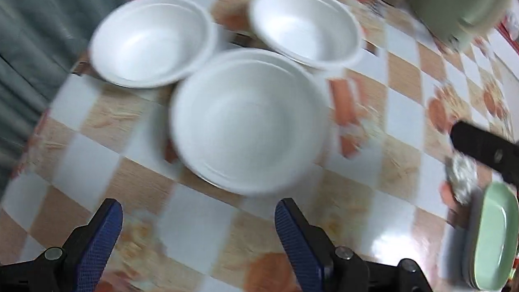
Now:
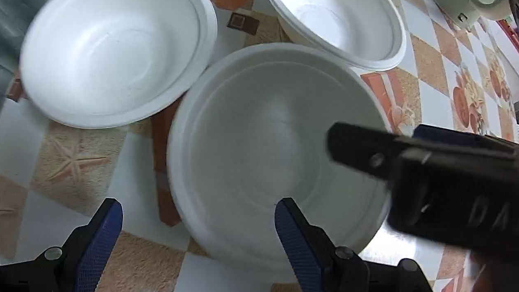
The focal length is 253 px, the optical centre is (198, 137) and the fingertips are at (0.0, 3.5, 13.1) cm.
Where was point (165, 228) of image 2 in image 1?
[166, 164]
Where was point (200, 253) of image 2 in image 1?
[188, 185]
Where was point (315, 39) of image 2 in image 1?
[283, 50]
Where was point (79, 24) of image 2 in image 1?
[130, 31]
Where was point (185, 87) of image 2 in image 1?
[190, 71]
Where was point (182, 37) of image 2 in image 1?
[195, 45]
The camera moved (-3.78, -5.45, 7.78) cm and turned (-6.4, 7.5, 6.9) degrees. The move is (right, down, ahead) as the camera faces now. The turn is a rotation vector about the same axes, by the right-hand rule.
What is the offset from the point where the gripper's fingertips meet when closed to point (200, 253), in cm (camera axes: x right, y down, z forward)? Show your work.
Same point in image 1: (188, 185)
Lens distortion: too large to triangulate
Estimated depth: about 15.1 cm
Right of the camera: about 0.2 cm
Down from the camera: about 7.5 cm
From the fingertips = (right, down, depth) - fingertips = (0.2, 7.5, 15.1) - (0.0, 3.5, 13.1) = (0.2, 4.0, 2.0) cm
Is that point where the fingertips would close? no
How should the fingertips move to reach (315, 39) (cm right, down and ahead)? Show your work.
Same point in image 1: (283, 50)
Lens distortion: too large to triangulate
Estimated depth: about 13.4 cm
Right of the camera: about 7.2 cm
Down from the camera: about -6.0 cm
From the fingertips = (right, down, depth) - fingertips = (7.2, -6.0, 13.4) - (0.0, 3.5, 13.1) = (7.2, -9.5, 0.3) cm
Is that point where the fingertips would close? no
